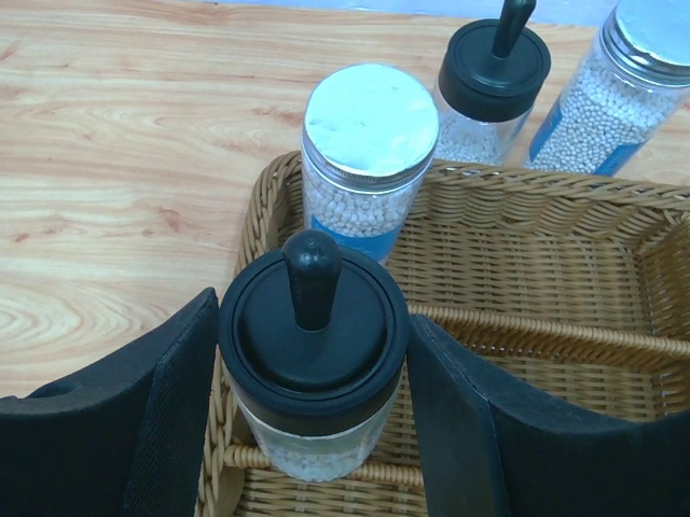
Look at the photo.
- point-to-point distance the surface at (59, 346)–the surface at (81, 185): 5.1 inches.
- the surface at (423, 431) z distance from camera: 4.7 inches.
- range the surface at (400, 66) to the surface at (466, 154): 5.8 inches.
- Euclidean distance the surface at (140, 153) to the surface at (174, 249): 3.7 inches.
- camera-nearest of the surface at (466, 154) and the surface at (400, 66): The surface at (466, 154).
